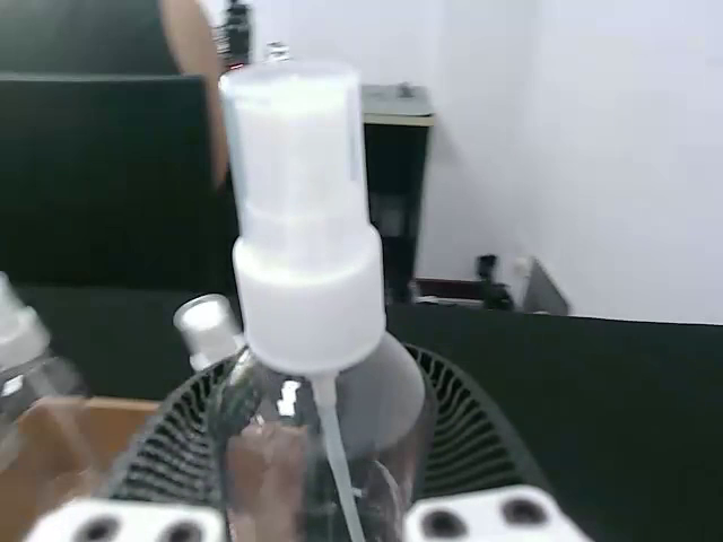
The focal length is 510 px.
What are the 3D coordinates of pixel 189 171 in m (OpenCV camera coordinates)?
(-0.204, -0.120, 0.638)

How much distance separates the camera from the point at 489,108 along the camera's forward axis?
138.4 cm

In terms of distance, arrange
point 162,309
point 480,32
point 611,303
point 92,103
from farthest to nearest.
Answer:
point 480,32
point 611,303
point 92,103
point 162,309

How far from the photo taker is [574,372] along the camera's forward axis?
377 mm

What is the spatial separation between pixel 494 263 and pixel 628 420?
47.96 inches

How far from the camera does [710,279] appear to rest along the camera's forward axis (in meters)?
0.641

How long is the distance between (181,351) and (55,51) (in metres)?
0.480

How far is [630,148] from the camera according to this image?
31.59 inches

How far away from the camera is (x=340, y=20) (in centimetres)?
141.5

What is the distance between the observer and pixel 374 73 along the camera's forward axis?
146.7 centimetres

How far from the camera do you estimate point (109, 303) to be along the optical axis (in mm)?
447

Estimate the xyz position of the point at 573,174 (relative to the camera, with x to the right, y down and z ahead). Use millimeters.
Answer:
(429, -183, 1008)

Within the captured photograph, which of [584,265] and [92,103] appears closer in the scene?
[92,103]

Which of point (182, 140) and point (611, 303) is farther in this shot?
point (611, 303)

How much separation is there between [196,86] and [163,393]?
1.248ft

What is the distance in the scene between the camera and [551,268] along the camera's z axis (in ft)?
3.667

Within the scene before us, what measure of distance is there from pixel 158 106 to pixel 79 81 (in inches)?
3.37

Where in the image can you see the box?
(57,428)
